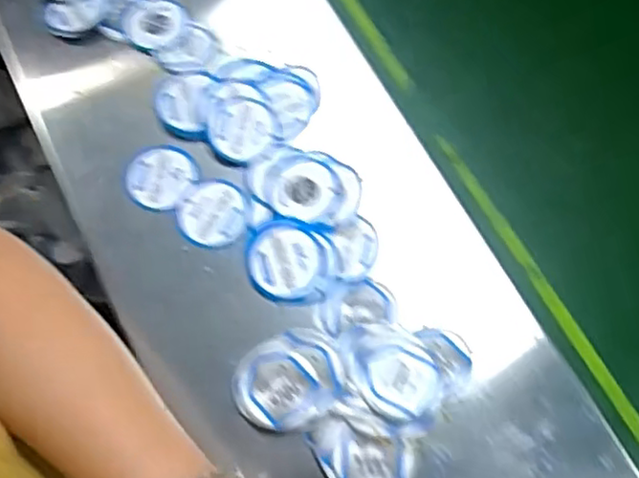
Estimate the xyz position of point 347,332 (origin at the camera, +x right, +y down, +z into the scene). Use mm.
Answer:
(18, 59, 411)

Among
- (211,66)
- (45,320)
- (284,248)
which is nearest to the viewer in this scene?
(45,320)

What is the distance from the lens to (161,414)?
1.116 feet

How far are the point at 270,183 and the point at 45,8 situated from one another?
227mm

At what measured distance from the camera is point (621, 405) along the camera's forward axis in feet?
1.37

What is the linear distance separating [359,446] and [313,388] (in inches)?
1.70

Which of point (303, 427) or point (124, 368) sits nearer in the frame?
point (124, 368)

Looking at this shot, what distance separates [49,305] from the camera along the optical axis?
13.35 inches

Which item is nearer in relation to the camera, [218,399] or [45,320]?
[45,320]

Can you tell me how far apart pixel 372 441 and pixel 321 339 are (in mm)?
68

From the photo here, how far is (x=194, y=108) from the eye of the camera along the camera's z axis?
0.47m

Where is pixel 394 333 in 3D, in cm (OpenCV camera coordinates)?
(4.7, 5.9, 41.2)

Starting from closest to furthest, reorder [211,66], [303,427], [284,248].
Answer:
1. [303,427]
2. [284,248]
3. [211,66]

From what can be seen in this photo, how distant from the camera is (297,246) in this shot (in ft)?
1.41

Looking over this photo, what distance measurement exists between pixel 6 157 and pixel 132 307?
64.0cm

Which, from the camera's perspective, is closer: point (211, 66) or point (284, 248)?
point (284, 248)

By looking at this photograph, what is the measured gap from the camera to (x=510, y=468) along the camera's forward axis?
383 millimetres

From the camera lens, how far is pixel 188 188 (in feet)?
1.48

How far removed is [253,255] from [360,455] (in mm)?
141

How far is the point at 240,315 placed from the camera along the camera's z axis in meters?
0.43

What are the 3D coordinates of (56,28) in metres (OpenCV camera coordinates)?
(-0.198, -0.159, 0.494)

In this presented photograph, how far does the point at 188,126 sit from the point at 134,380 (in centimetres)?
19.5

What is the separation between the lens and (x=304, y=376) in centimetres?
39.9
